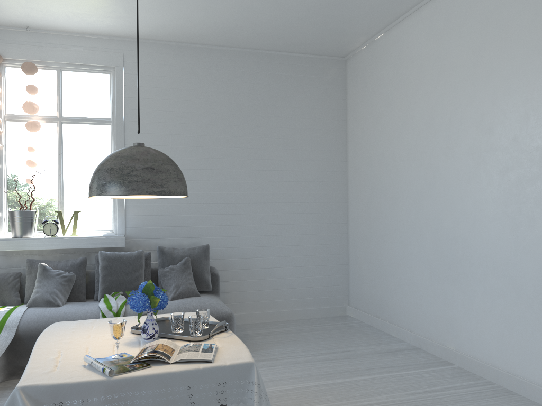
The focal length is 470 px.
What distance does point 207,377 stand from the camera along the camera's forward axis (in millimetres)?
2329

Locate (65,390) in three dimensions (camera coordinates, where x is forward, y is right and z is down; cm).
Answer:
(214, -94, 82)

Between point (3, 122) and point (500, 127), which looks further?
point (3, 122)

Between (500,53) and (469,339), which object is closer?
(500,53)

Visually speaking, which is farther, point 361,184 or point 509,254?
point 361,184

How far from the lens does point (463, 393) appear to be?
380cm

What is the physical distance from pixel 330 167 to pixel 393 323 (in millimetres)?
2314

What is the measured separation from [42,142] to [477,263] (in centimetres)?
500

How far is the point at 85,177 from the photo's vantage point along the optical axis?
5788mm

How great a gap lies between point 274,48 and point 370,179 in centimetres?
218

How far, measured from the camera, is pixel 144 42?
593cm

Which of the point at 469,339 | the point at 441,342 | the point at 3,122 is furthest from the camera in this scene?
the point at 3,122

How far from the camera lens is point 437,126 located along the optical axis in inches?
187

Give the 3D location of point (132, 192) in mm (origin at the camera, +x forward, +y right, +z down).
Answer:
(2576, -760, -103)

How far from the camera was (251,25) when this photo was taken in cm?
551

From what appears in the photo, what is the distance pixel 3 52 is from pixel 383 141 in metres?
4.61

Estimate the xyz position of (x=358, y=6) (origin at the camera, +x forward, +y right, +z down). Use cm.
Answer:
(502, 94, -220)

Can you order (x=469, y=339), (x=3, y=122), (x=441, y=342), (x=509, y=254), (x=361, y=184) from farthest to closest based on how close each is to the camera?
(x=361, y=184)
(x=3, y=122)
(x=441, y=342)
(x=469, y=339)
(x=509, y=254)

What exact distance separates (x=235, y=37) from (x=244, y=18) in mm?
576

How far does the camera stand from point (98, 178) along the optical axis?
8.65 feet

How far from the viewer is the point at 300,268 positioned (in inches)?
257

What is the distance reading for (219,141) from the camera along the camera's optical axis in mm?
6205

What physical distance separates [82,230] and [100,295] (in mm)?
1057
